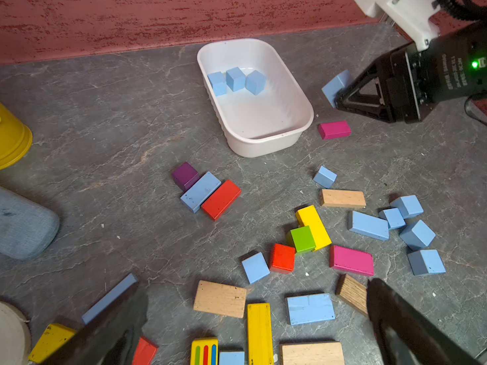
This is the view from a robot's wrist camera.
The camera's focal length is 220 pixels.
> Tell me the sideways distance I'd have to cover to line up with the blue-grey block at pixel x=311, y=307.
0.070 metres to the right.
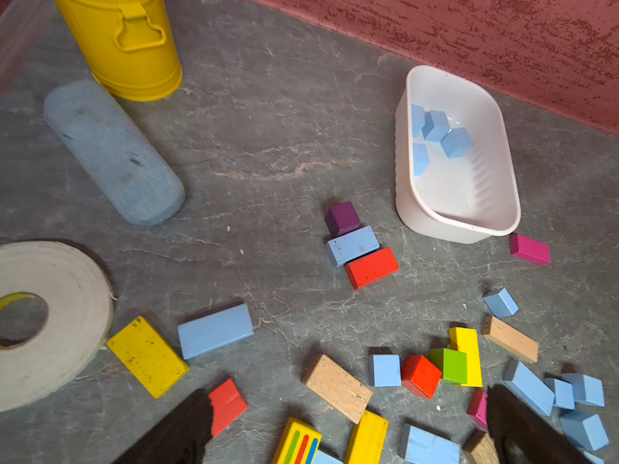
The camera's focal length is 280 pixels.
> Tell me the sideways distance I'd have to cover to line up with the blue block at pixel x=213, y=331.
0.124 metres to the left.
